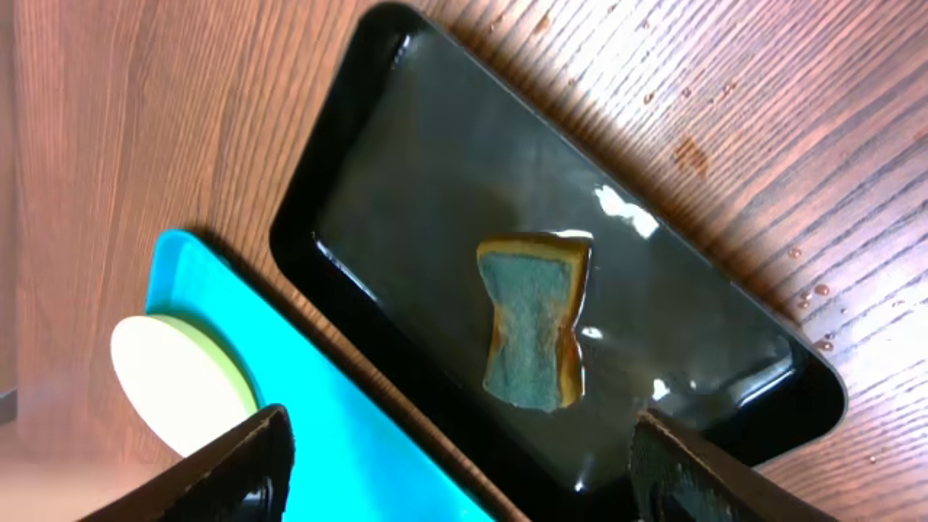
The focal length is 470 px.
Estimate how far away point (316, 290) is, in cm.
31.6
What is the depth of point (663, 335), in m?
0.241
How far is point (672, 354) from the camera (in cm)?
24.2
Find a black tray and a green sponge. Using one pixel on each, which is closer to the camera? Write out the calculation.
Black tray: pixel (440, 167), depth ≈ 27.0 cm
Green sponge: pixel (529, 263), depth ≈ 23.7 cm
Comparison: 23.7 < 27.0
Closer to the camera: green sponge
